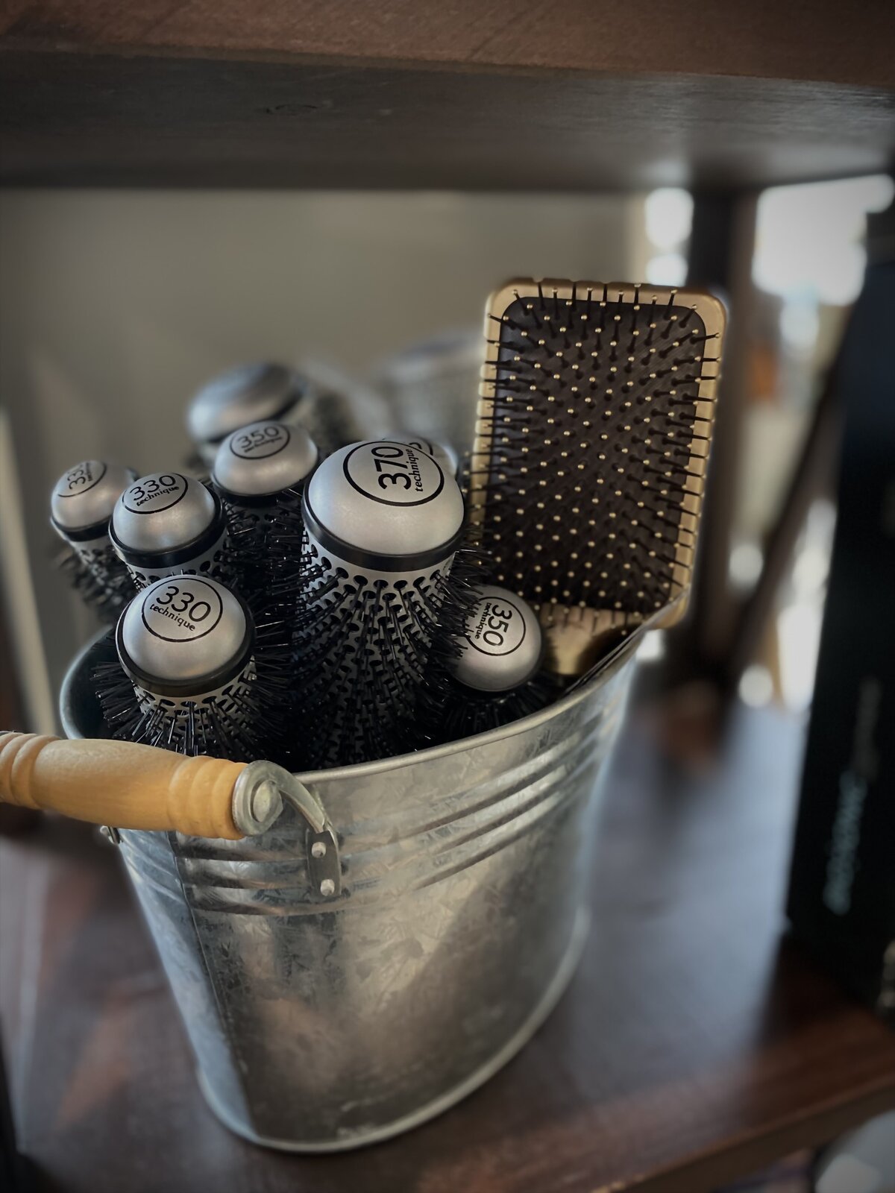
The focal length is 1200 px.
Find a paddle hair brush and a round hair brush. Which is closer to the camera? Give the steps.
Paddle hair brush: at (596, 451), depth ≈ 41.6 cm
Round hair brush: at (375, 593), depth ≈ 34.9 cm
Depths: 34.9 < 41.6
Closer: round hair brush
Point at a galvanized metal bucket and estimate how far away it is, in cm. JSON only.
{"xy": [391, 924], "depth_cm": 39.8}
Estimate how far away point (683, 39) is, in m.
0.33
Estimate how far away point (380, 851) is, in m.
0.38
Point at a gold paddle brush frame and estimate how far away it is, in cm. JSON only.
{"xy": [580, 618], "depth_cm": 44.3}
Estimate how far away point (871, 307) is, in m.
0.50
